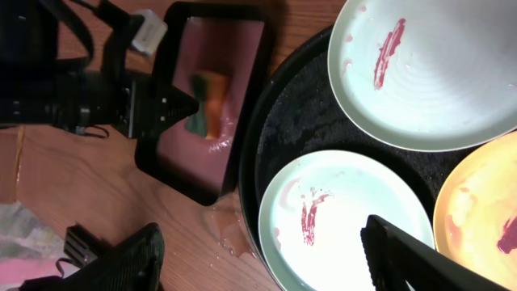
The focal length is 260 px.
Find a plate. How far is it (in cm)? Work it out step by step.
Position in the image: (334, 187)
Edge pixels: (259, 220), (428, 220)
Size in the image = 428 - 259 = 169 px
True size: about 18.1 cm
Distance = focal length * true size / size in the image = 260 * 18.1 / 169 = 27.8 cm
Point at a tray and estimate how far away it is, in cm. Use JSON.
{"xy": [300, 124], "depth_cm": 32.2}
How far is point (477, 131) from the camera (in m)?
0.229
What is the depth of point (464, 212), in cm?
23.3
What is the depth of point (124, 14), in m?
0.257
